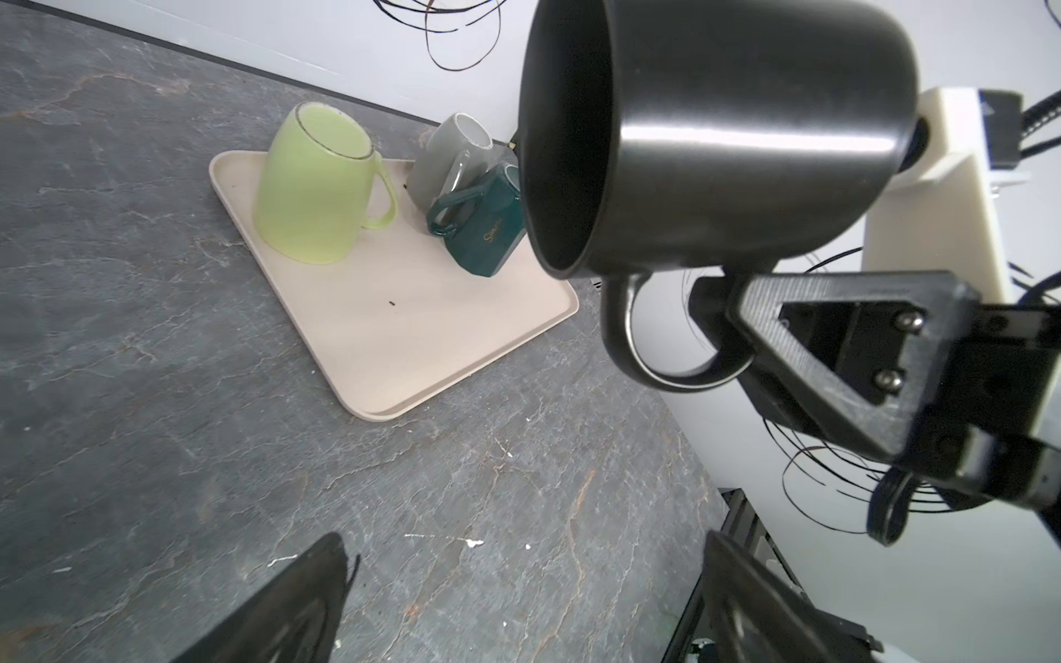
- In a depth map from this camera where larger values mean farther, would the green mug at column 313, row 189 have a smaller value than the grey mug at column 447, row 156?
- yes
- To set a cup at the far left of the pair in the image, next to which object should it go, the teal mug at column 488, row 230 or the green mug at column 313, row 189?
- the green mug
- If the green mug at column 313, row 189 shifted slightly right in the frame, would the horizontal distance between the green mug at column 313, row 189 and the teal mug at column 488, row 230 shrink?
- yes
